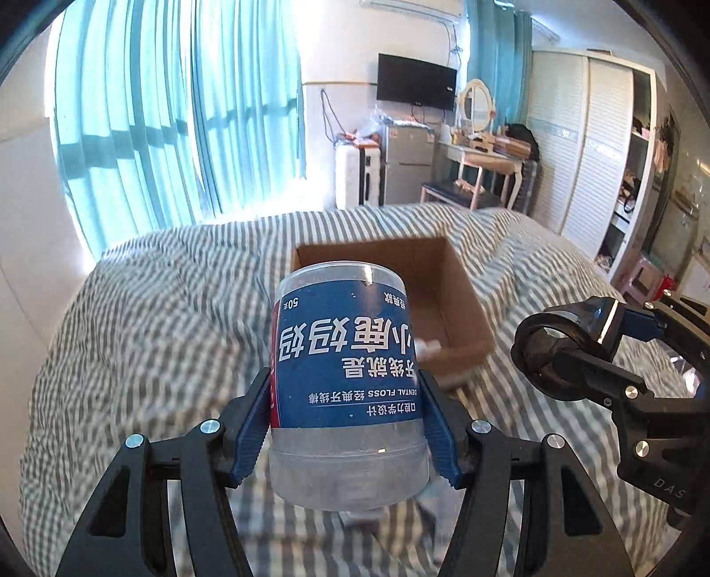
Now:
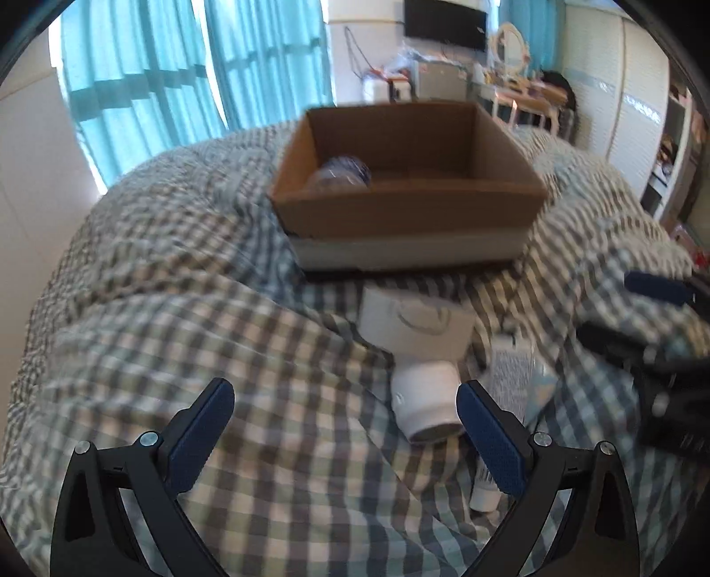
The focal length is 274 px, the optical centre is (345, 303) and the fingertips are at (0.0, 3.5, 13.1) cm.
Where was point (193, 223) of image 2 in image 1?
[206, 359]
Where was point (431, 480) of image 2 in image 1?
[404, 547]
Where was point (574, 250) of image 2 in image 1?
[517, 369]
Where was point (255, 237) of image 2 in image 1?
[258, 366]
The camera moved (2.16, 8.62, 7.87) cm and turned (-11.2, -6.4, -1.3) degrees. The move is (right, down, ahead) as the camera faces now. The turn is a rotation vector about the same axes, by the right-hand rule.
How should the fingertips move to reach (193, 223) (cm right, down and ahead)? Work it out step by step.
In image 1: (206, 359)
Lens distortion: too large to triangulate
Estimated depth: about 24.1 cm
Right of the camera: about -15.6 cm
Down from the camera: about -8.3 cm
From the fingertips = (right, down, depth) - fingertips = (-15.6, -8.3, 24.1) - (0.0, 3.5, 13.1) = (-15.6, -11.8, 11.0) cm
Is that point where the fingertips would close? no
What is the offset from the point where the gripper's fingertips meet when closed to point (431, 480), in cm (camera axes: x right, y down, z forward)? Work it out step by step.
In image 1: (404, 547)
Lens distortion: too large to triangulate
Estimated depth: about 13.6 cm
Right of the camera: about 5.3 cm
Down from the camera: about 10.8 cm
From the fingertips = (right, down, depth) - fingertips = (5.3, 10.8, 13.6) - (0.0, 3.5, 13.1) = (5.3, 7.3, 0.5) cm
Is that point where the fingertips would close? no
